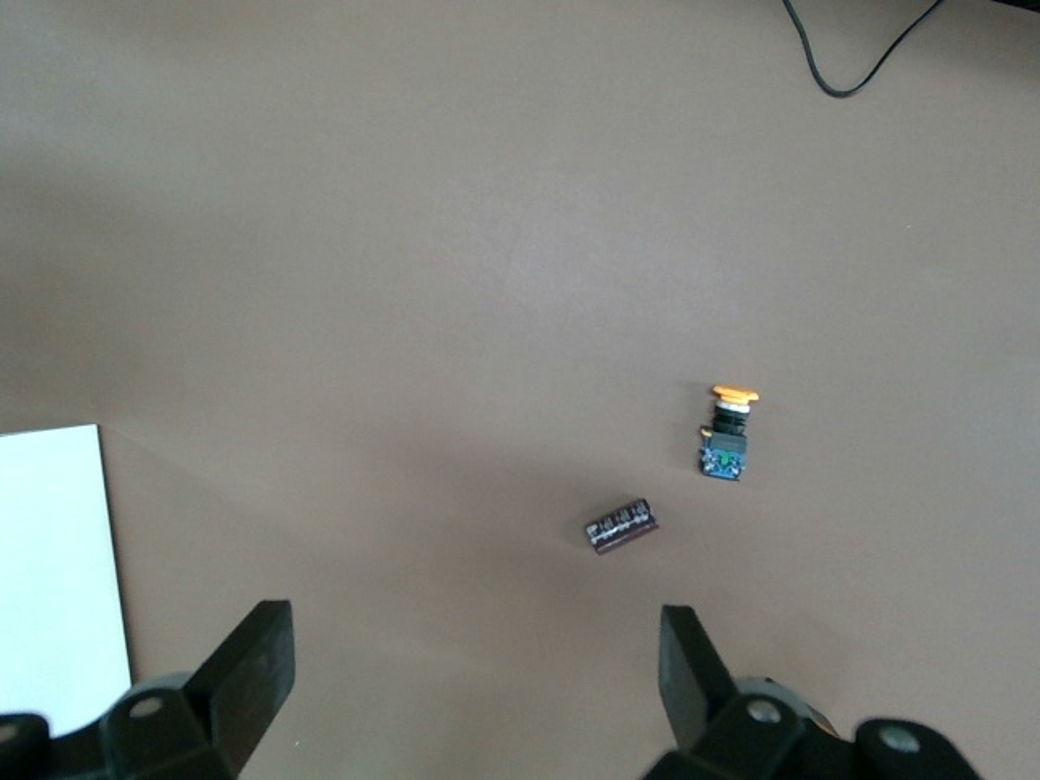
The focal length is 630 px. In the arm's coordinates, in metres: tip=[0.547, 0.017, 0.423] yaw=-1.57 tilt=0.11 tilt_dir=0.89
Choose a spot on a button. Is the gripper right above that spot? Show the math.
Button: pixel (728, 434)
Going straight down, the gripper lands at: (548, 434)
Offset right in the image ≈ 0.160 m
Offset up in the image ≈ 0.003 m
Image right, in the arm's axes = (cos(yaw), sin(yaw)) = (cos(-1.57), sin(-1.57)) = (0.001, -1.000)
Image up, in the arm's axes = (-sin(yaw), cos(yaw)) = (1.000, 0.001)
Move = offset right * image right + offset up * image up = 0.160 * (0.001, -1.000) + 0.003 * (1.000, 0.001) = (0.003, -0.160) m
Target = tip + move = (0.547, 0.017) + (0.003, -0.160) = (0.550, -0.143) m
Length of the move = sqrt(0.003^2 + (-0.160)^2) = 0.160 m
Lined up (within 0.02 m)? 0.160 >= 0.02, so no
